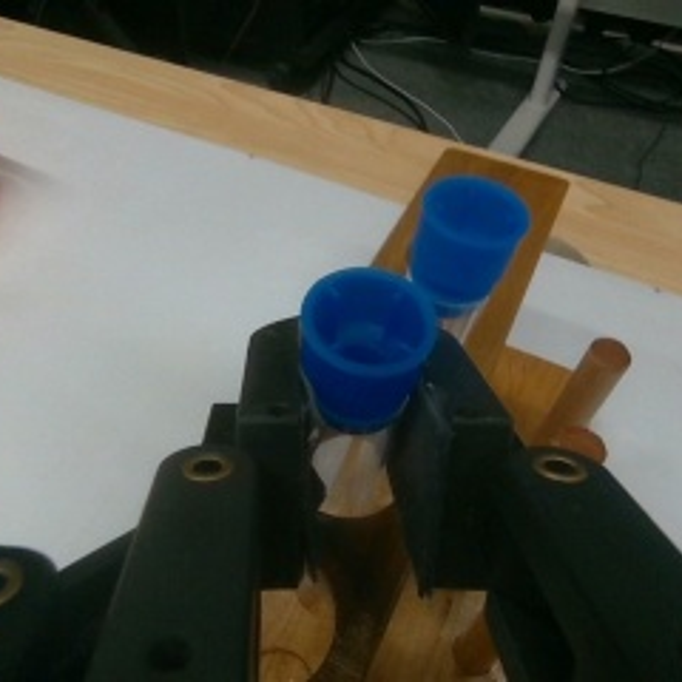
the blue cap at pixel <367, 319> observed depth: 3.5 in
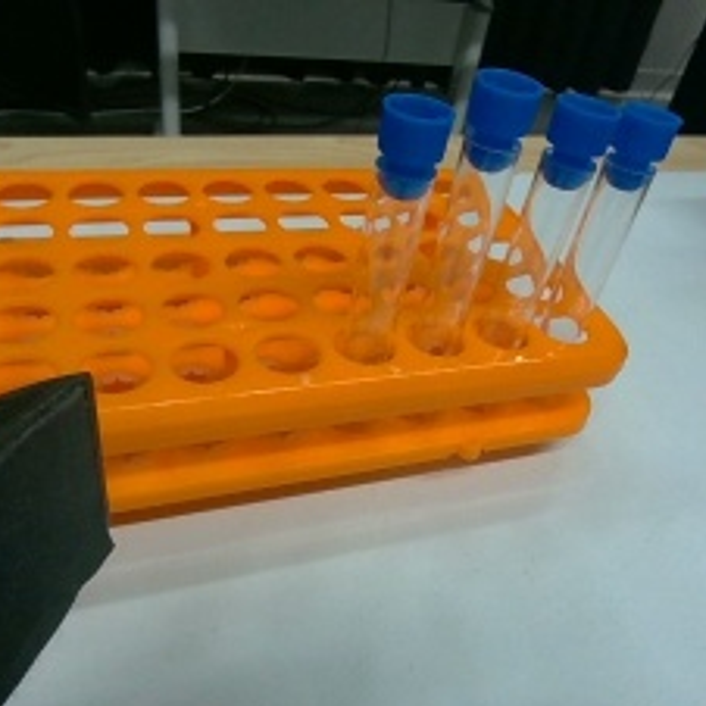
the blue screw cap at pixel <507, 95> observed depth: 5.9 in
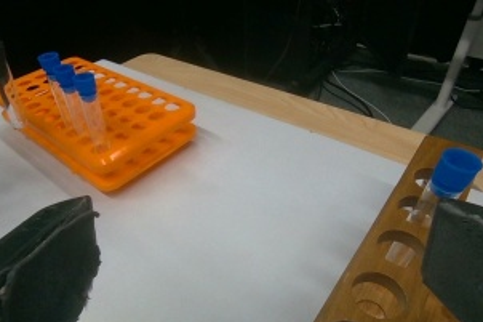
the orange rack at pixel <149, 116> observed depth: 13.8 in
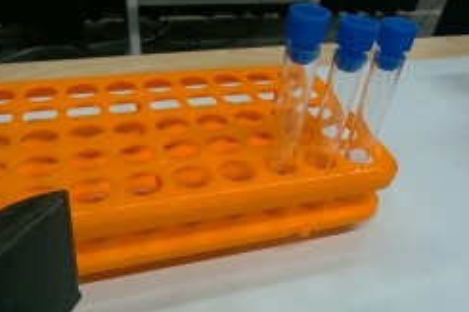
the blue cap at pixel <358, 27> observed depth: 6.5 in
